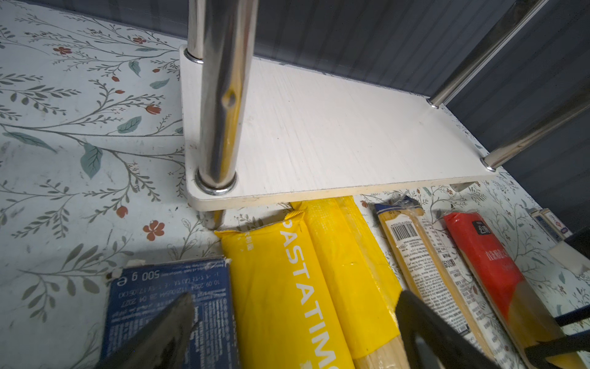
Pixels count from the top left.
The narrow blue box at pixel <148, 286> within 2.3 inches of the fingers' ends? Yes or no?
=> No
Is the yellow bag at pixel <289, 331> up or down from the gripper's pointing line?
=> Down
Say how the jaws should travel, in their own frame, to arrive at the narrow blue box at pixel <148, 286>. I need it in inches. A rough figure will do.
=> 4 inches to the left, 1 inch down, 1 inch forward
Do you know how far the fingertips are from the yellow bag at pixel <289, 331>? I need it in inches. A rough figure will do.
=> 3 inches
